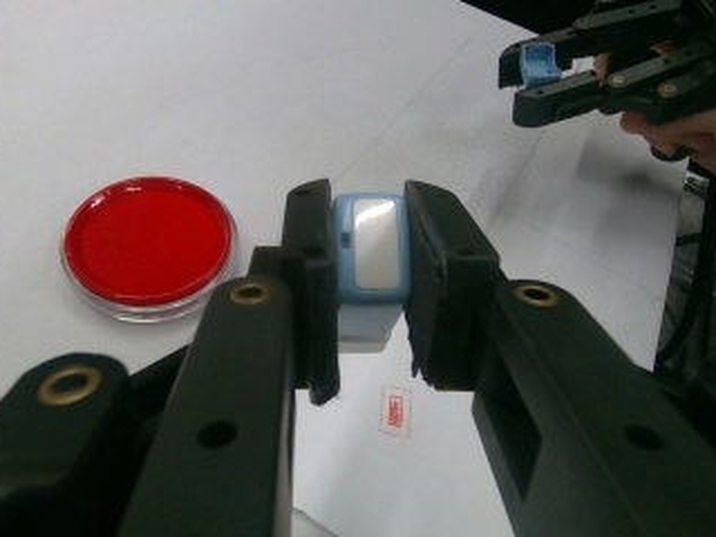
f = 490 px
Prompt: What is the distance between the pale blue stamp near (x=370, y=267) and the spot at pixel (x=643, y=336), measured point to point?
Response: Roughly 23.1 cm

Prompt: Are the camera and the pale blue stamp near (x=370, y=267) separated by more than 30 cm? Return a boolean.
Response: False

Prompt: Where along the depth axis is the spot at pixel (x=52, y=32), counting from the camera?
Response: Roughly 31.5 cm

